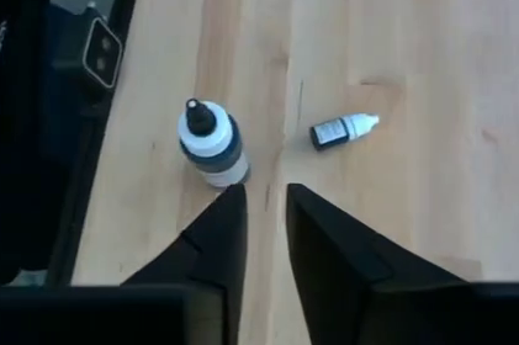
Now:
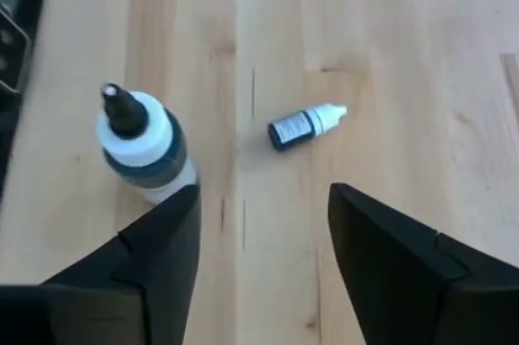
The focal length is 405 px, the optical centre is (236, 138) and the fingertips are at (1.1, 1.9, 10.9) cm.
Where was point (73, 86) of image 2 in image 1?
[154, 82]
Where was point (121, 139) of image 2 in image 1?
[194, 136]
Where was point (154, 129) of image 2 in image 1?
[220, 130]
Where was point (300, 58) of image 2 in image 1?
[343, 71]
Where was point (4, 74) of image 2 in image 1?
[103, 74]
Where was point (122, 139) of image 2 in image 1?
[195, 136]
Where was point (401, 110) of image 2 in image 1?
[429, 122]
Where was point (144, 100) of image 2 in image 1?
[213, 108]
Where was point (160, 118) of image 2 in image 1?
[224, 122]
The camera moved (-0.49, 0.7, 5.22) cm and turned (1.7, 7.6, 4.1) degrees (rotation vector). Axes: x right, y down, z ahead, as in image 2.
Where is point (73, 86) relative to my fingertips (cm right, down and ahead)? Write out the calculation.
Same point in image 1: (154, 82)
Lens distortion: small, but the shift is too small to rely on once the turn is undone
Depth by eye ≈ 26.9 cm
Right of the camera = (x - centre x) · depth / focal length = (73 - 236) · 26.9 / 405 = -10.8 cm
Down from the camera = (y - centre y) · depth / focal length = (86 - 138) · 26.9 / 405 = -3.5 cm
Offset = (right, down, depth) - fingertips = (-10.8, -3.5, 26.9) - (1.1, 1.9, 10.9) = (-11.9, -5.4, 16.0) cm
Would the fingertips close on that exact spot? no
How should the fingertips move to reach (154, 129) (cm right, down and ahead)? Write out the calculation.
Same point in image 1: (220, 130)
Lens distortion: small
With the camera's turn undone = (220, 130) rotated by (-1.7, -7.6, -4.1) degrees = (166, 145)
Parallax in y = 145 - 129 = 16 px
Pixels from centre = 145 - 138 = 7 px
Depth = (focal length · move down - pixels from centre · move ahead) / parallax = (405 · 0.7 - 7 · 5.22) / 16 = (283.5 - 36.54) / 16 = 246.96 / 16 = 15.4 cm
Right of the camera = (x - centre x) · depth / focal length = (154 - 236) · 15.4 / 405 = -3.1 cm
Down from the camera = (y - centre y) · depth / focal length = (129 - 138) · 15.4 / 405 = -0.3 cm
Offset = (right, down, depth) - fingertips = (-3.1, -0.3, 15.4) - (1.1, 1.9, 10.9) = (-4.2, -2.2, 4.5) cm
Would the fingertips close on that exact spot? no
